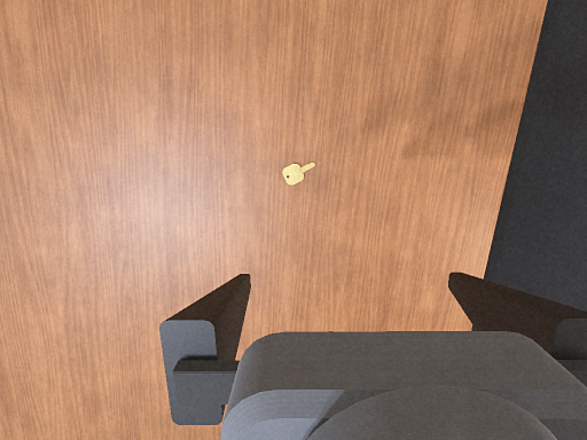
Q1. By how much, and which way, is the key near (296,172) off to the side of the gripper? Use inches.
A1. Probably 1.2 inches to the left.

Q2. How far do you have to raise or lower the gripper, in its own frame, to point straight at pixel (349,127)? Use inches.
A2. Target offset 3.4 inches up.

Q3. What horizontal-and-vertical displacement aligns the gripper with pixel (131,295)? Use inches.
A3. 10.4 inches to the left and 5.6 inches down to line up with pixel (131,295).

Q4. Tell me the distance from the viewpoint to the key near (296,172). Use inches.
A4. Maybe 16.1 inches.

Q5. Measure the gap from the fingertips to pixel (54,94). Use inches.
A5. Approximately 16.8 inches.

